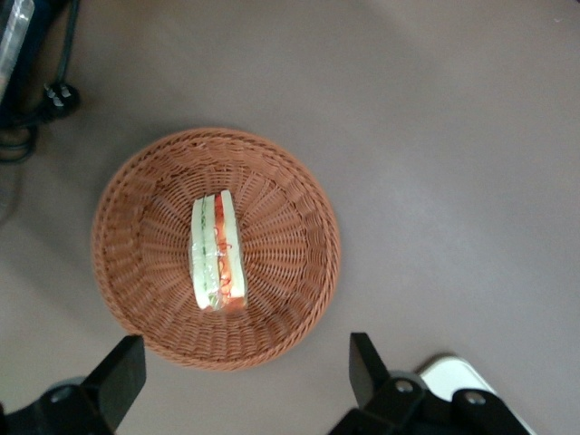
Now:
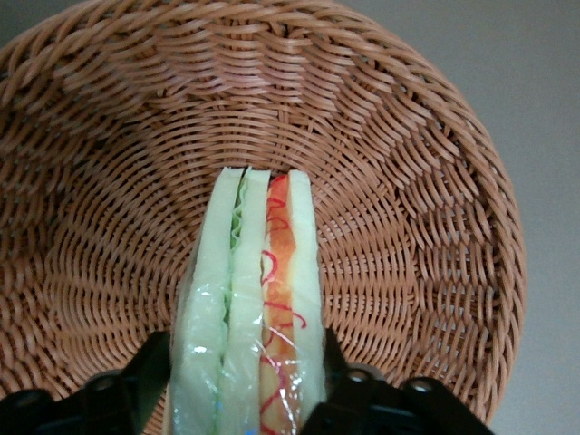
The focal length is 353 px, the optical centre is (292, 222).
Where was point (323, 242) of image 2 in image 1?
[251, 218]
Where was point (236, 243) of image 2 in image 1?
[204, 227]
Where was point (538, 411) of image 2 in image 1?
[393, 264]
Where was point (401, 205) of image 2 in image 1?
[279, 189]
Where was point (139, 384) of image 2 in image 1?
on the gripper
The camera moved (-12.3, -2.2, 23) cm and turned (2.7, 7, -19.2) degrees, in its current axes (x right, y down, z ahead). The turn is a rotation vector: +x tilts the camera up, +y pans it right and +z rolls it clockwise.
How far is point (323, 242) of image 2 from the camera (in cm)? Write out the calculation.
Same point in image 1: (251, 218)
Lens distortion: small
With the camera's turn undone = (251, 218) rotated by (-2.7, -7, 19.2) degrees = (208, 214)
Parallax in x = 208 - 323 = -115 px
Pixels from centre = 208 - 292 = -84 px
Depth = (focal length * move right - pixels from centre * move ahead) / parallax = (353 * (-12.3) - (-84) * 23) / (-115) = (-4341.9 - (-1932)) / (-115) = -2409.9 / (-115) = 21.0 cm
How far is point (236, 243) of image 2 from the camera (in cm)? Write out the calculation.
Same point in image 1: (204, 227)
Lens distortion: small
With the camera's turn undone = (204, 227) rotated by (-2.7, -7, 19.2) degrees = (158, 206)
Parallax in x = 158 - 236 = -78 px
Pixels from centre = 158 - 292 = -134 px
Depth = (focal length * move right - pixels from centre * move ahead) / parallax = (353 * (-12.3) - (-134) * 23) / (-78) = (-4341.9 - (-3082)) / (-78) = -1259.9 / (-78) = 16.2 cm
